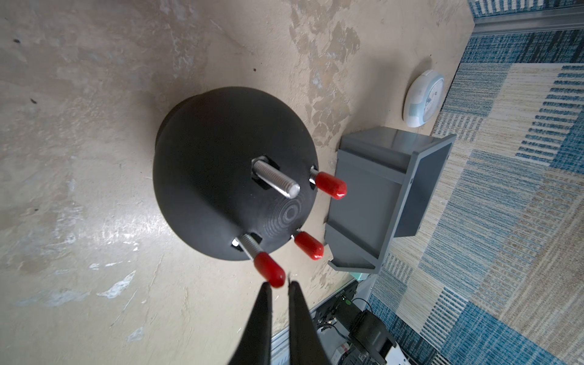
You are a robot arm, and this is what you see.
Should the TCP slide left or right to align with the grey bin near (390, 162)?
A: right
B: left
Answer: A
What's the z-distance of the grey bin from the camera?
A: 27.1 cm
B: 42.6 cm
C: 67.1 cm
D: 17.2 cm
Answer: A
